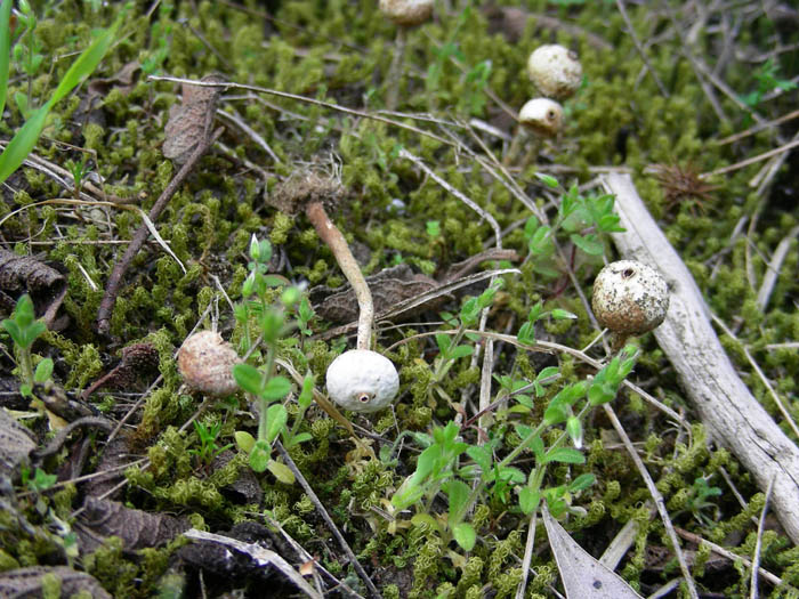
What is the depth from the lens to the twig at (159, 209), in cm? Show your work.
Edges: (216, 129), (98, 331)
Actual span across the line of sight ≈ 4.5 cm
Apparent span = sqrt((216 - 98)^2 + (331 - 129)^2) = 234 px
Focal length ≈ 1340 px
Distance from the camera = focal length * actual span / apparent span = 1340 * 4.5 / 234 = 25.8 cm
